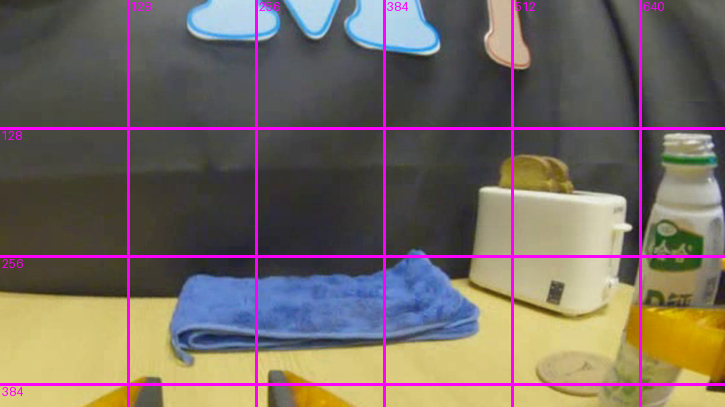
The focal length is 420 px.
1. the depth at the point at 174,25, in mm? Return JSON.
{"estimate_mm": 444}
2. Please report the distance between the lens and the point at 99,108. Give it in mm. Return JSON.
{"estimate_mm": 411}
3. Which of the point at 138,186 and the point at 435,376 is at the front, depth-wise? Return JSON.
{"estimate": "point at 435,376"}
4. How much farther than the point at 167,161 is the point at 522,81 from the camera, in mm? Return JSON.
{"estimate_mm": 266}
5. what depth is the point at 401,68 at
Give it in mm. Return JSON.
{"estimate_mm": 592}
